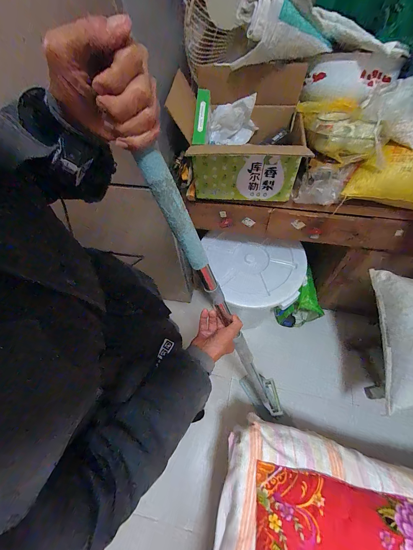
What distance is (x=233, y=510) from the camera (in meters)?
0.636

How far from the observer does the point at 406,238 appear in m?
0.824

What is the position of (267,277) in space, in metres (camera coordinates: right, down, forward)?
(0.254, 0.010, 1.002)

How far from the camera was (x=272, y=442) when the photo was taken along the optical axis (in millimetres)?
706

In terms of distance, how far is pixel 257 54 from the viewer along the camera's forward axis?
0.585 meters

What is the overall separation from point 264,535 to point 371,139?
1024 mm

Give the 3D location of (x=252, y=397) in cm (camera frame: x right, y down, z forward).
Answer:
(22.3, 58.7, 115.7)

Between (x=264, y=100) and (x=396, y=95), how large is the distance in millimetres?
338

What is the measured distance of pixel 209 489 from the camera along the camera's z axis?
3.422 feet

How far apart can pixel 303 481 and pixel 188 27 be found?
1.206 m

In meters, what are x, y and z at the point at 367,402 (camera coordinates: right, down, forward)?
(0.774, 0.614, 1.153)

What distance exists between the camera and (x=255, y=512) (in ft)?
1.975

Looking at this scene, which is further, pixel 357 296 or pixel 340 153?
pixel 357 296

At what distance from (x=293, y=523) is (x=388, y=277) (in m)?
0.781

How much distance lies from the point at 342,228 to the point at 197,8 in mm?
743

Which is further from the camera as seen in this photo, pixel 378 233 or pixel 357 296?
pixel 357 296

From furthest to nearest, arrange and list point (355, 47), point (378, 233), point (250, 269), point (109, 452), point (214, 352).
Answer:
point (250, 269), point (378, 233), point (355, 47), point (214, 352), point (109, 452)

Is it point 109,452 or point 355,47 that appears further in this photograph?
point 355,47

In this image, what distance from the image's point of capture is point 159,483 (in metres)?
1.074

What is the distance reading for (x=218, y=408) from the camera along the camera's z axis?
120.5 cm

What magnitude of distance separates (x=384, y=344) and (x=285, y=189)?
0.666 meters

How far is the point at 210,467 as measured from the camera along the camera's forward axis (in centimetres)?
109.9

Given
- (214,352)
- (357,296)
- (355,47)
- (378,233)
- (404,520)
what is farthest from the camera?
(357,296)
